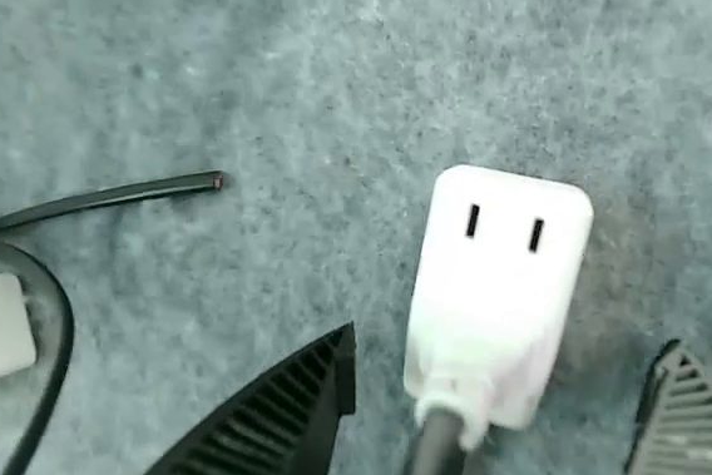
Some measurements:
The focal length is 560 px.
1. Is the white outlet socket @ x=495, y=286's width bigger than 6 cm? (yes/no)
No.
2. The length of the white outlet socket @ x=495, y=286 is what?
Around 56 mm.
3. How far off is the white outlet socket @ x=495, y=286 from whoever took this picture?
Around 108 mm.
